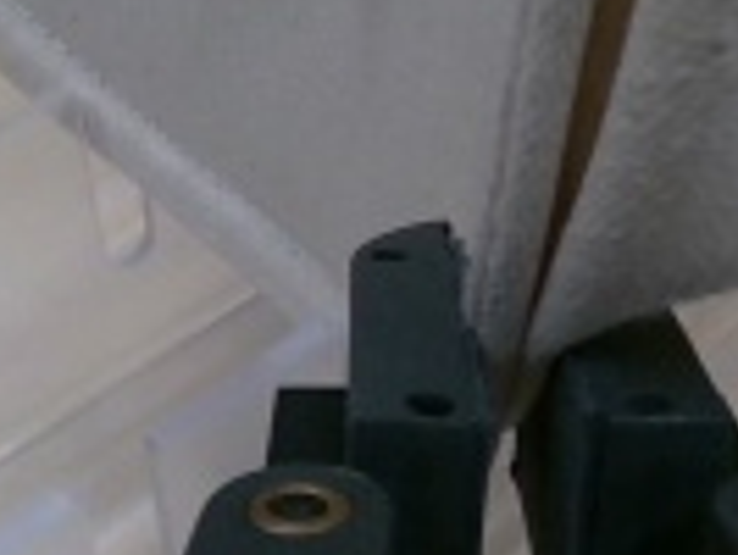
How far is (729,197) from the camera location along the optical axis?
91 millimetres

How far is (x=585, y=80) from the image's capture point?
0.084 m

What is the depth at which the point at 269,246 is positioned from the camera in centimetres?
17.8

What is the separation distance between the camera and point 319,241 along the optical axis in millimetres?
173

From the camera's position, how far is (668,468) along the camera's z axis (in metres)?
0.084

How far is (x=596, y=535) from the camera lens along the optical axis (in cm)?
8.5

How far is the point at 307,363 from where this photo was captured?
0.233 m

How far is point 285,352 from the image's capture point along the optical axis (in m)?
0.236

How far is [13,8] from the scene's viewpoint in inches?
7.45
